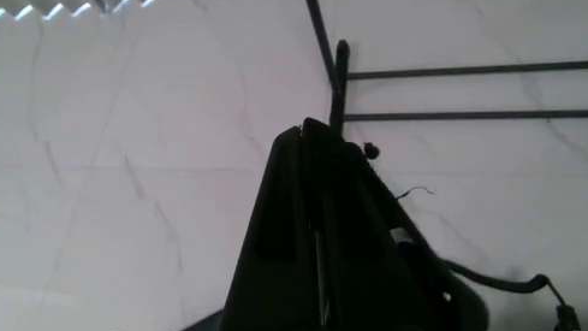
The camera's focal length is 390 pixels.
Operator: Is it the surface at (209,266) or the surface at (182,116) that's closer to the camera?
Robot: The surface at (209,266) is closer to the camera.
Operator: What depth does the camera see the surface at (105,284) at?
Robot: I'd estimate 43.1 inches.
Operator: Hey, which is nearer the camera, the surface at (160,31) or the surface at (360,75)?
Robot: That's the surface at (360,75).
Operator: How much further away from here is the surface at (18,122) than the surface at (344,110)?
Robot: Roughly 12.9 inches.
